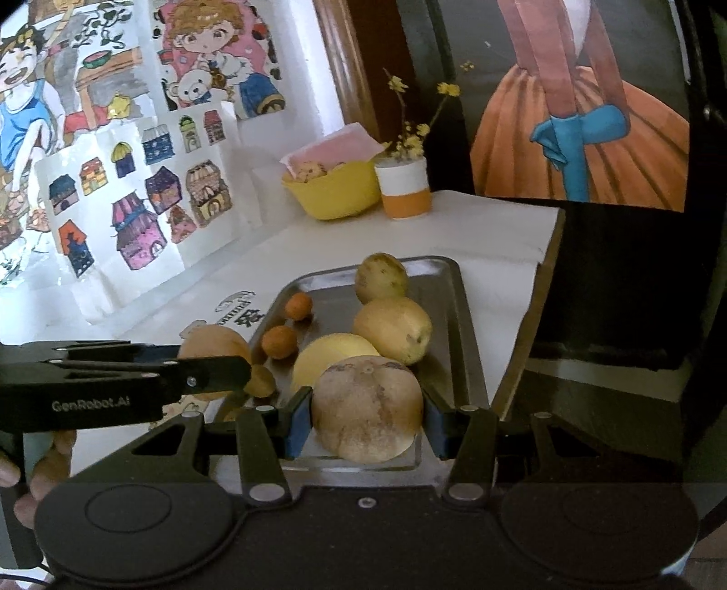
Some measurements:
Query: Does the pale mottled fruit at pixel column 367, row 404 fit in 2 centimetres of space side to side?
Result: No
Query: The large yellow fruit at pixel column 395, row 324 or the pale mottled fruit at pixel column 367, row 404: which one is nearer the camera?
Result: The pale mottled fruit
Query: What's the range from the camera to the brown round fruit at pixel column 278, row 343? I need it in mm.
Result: 292 millimetres
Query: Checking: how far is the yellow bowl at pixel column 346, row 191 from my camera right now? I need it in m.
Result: 0.538 metres
